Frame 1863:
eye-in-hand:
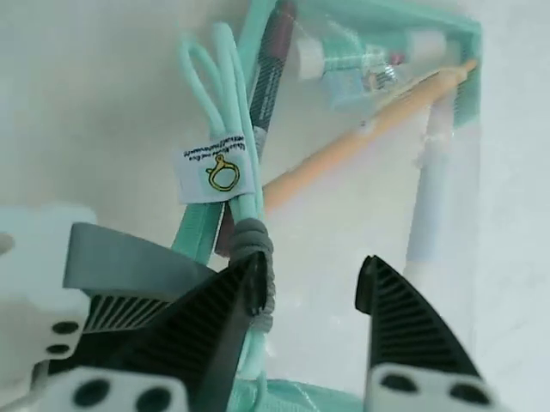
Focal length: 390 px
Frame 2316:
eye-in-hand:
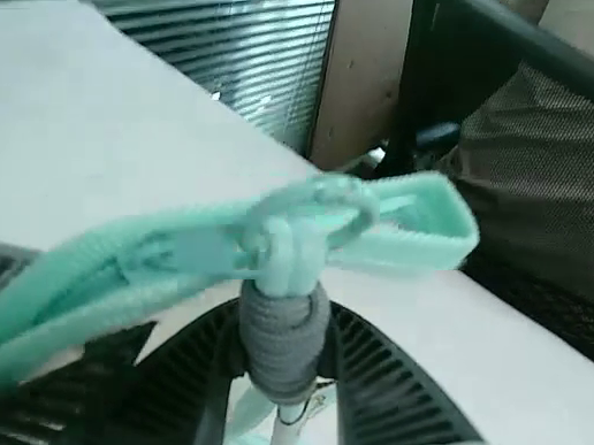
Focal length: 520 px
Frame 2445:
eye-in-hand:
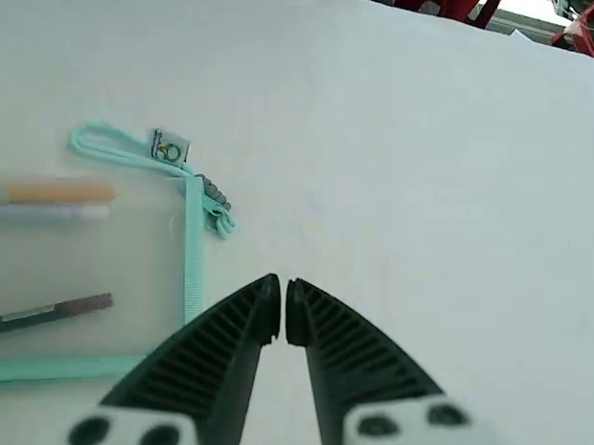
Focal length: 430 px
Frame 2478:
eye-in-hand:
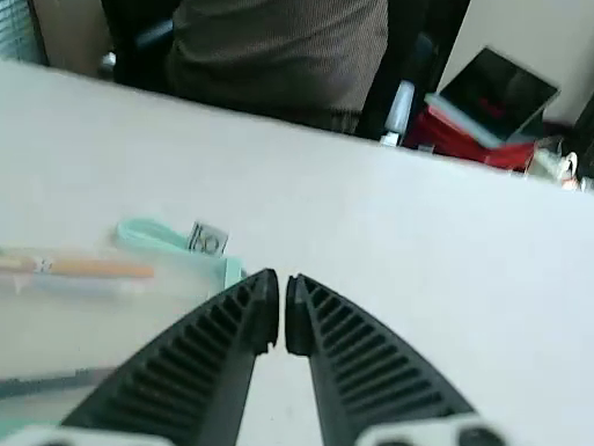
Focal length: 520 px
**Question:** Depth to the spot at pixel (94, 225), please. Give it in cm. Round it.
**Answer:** 41 centimeters.

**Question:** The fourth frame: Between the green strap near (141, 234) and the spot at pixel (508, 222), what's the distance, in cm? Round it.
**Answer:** 35 centimeters.

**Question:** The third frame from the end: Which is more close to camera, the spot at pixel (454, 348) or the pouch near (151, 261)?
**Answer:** The pouch near (151, 261).

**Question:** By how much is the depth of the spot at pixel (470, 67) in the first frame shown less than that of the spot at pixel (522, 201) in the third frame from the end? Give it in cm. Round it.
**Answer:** 29 centimeters.

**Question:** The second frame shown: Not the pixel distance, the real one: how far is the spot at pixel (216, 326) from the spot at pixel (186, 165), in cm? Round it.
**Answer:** 40 centimeters.

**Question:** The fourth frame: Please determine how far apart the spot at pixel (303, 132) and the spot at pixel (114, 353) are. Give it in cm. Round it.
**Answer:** 32 centimeters.

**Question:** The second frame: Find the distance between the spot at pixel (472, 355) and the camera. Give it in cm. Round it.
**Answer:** 42 centimeters.

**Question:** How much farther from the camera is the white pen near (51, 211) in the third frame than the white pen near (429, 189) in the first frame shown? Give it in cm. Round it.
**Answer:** 6 centimeters.

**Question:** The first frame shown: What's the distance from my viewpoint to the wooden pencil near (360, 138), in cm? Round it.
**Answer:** 24 centimeters.

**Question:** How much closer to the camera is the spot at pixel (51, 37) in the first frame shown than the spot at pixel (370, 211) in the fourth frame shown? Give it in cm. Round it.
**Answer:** 28 centimeters.

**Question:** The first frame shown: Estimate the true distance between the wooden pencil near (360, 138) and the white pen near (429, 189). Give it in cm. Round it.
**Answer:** 6 centimeters.

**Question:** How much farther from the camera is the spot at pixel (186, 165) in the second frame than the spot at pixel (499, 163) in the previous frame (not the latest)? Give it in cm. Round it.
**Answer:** 10 centimeters.

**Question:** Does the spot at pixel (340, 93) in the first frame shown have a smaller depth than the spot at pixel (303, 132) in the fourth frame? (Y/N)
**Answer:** Y.

